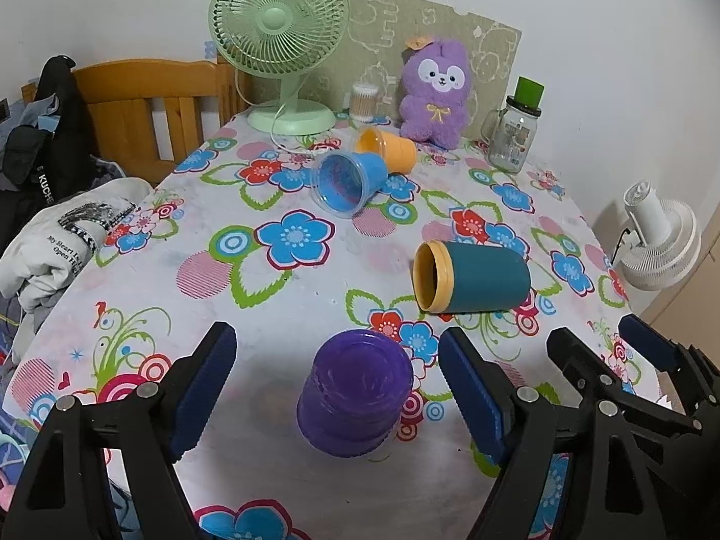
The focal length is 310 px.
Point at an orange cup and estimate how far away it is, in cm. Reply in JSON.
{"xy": [398, 152], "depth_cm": 42.0}
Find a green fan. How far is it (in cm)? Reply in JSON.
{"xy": [279, 12], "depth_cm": 35.7}
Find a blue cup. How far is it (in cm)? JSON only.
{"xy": [344, 178], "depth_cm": 39.7}
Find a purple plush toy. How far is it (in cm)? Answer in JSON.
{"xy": [438, 72], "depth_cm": 50.7}
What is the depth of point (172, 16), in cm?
53.0
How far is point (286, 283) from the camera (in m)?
0.293
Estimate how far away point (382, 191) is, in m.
0.428
